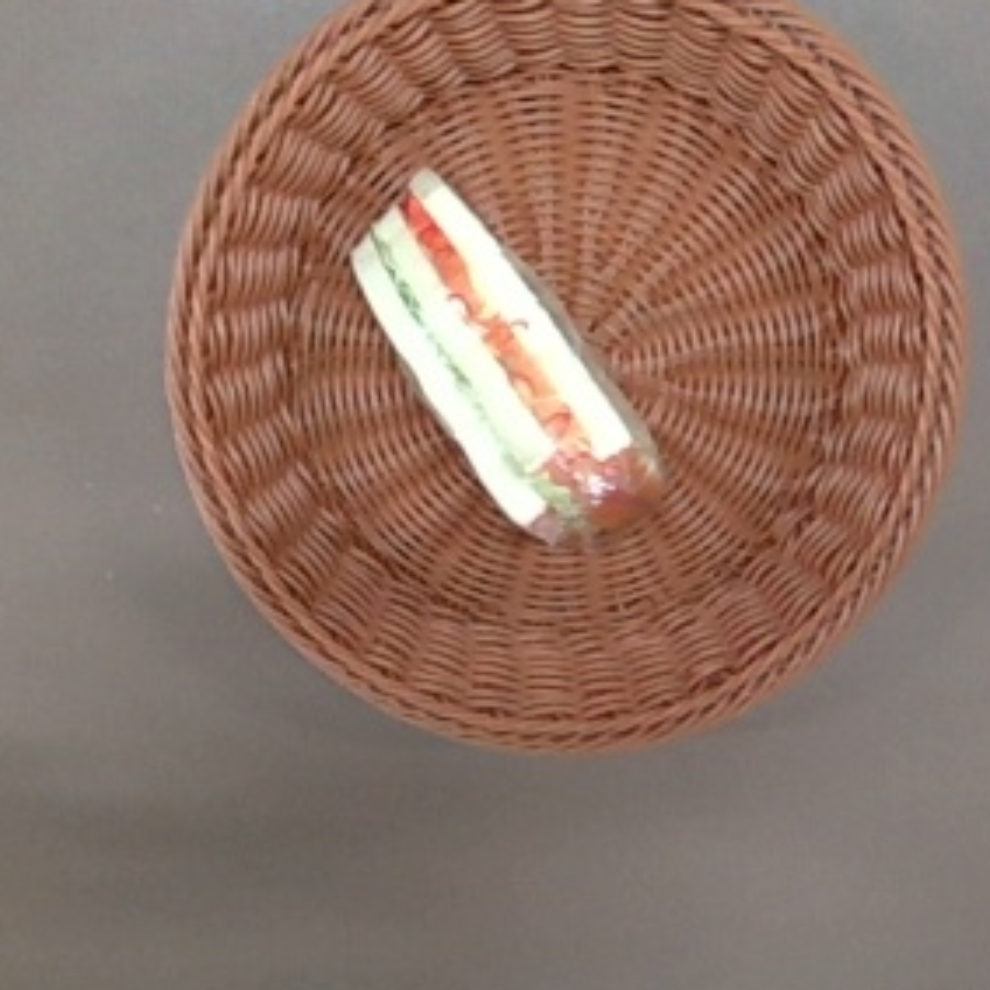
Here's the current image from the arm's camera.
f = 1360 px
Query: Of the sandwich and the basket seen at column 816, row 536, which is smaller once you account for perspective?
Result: The sandwich.
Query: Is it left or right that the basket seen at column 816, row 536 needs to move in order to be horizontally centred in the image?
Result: Left.
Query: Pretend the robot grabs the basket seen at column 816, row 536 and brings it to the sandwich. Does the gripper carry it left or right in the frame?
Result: Left.
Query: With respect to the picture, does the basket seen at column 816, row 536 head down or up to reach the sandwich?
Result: Up.
